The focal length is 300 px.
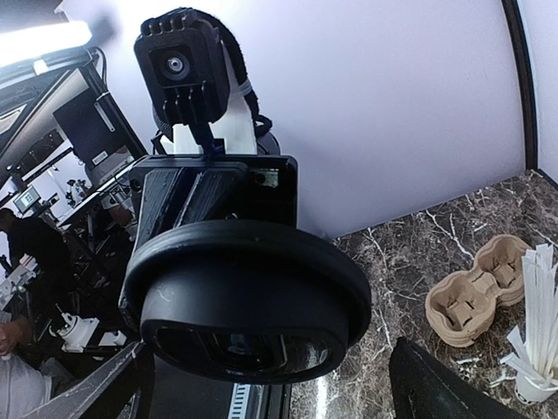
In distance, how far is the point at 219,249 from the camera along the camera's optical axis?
7.9 cm

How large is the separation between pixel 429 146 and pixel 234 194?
0.69 metres

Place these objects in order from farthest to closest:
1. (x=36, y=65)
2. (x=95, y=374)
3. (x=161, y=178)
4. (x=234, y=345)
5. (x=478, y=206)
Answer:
(x=478, y=206) > (x=36, y=65) > (x=161, y=178) > (x=234, y=345) > (x=95, y=374)

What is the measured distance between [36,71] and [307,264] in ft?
2.20

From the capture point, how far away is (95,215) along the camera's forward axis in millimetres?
3137

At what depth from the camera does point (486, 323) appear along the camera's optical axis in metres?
0.35

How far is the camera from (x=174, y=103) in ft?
0.43

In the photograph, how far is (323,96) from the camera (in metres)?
0.63

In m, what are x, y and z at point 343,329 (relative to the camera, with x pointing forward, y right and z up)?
(0.083, 0.022, -0.036)

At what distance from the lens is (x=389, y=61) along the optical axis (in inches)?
22.45

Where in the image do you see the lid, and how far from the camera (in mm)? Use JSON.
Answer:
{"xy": [245, 298], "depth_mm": 75}

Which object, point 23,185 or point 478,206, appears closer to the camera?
point 478,206

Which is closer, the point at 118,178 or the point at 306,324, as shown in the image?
the point at 306,324

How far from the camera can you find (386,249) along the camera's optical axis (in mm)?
667

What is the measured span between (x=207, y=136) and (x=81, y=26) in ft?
2.24

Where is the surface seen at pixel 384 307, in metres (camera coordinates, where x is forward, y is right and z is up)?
(0.544, 0.227, -0.194)

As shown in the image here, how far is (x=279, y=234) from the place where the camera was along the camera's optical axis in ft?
0.26

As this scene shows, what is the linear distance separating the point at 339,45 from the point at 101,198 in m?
0.82
